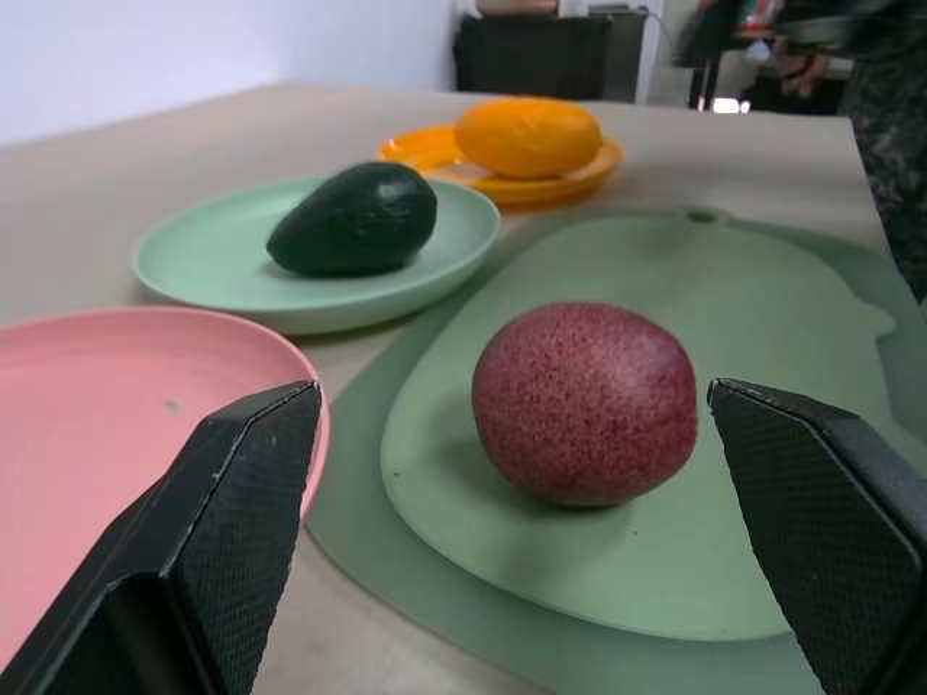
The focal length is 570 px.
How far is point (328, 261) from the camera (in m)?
0.289
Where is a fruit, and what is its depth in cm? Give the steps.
Position in the image: (584, 403)
Edges: (472, 404), (695, 404)
Span in the image = 695 − 472 = 223 px
Real span ≈ 5.9 cm
Distance from the camera = focal length × real span / span in the image = 570 × 5.9 / 223 = 15.1 cm
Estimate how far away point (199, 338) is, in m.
0.232
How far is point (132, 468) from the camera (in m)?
0.185
